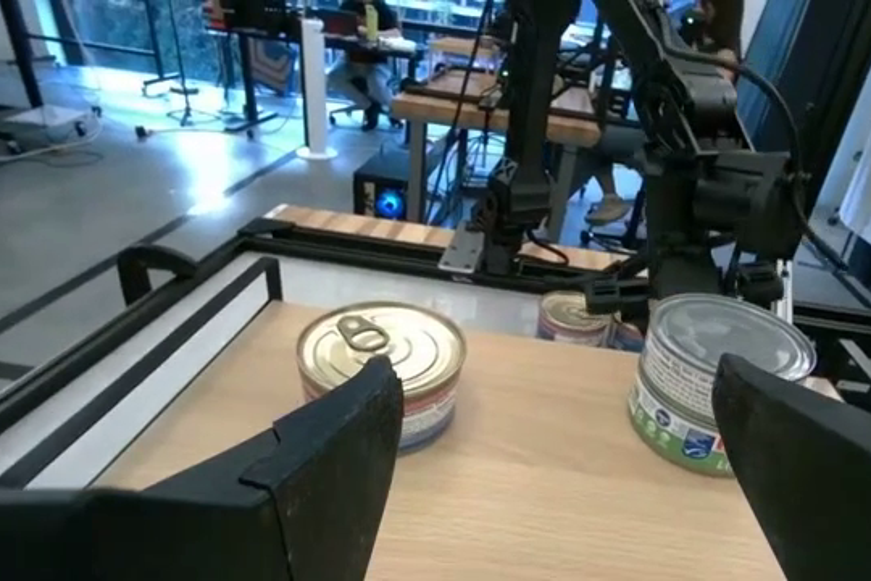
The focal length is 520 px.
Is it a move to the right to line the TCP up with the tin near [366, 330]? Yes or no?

No

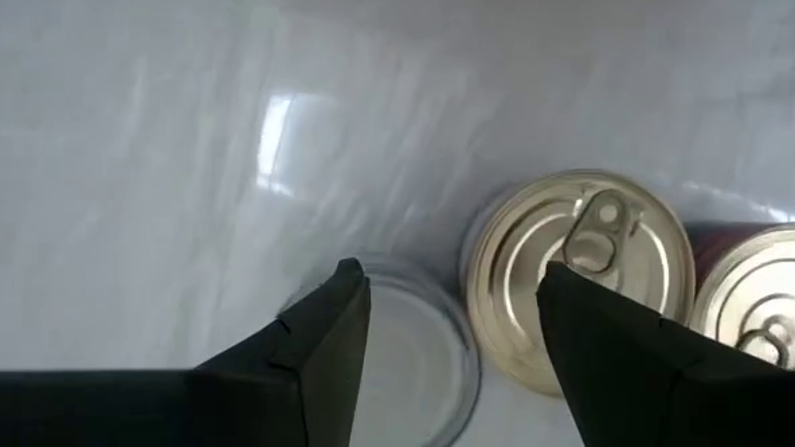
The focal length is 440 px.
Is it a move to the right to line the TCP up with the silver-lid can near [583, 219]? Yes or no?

Yes

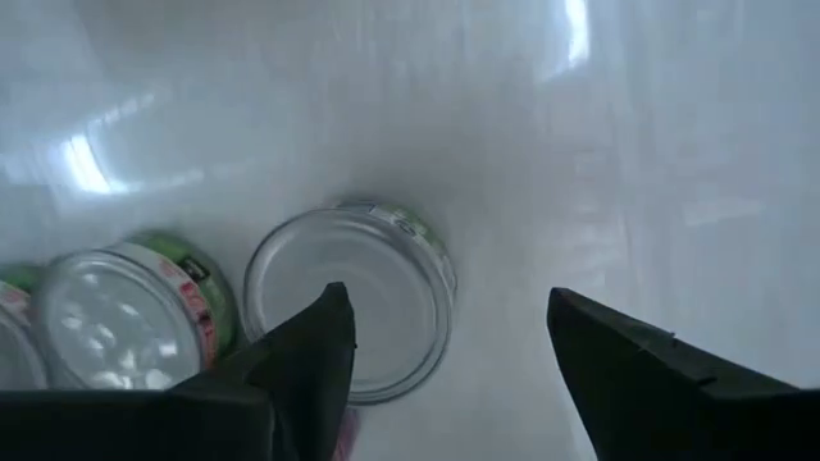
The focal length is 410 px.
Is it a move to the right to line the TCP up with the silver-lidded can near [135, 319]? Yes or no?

No

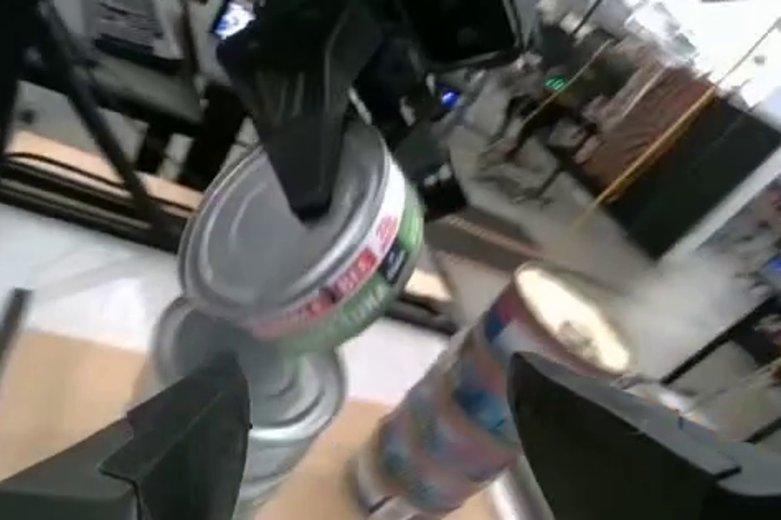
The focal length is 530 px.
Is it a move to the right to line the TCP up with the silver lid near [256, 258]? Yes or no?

No

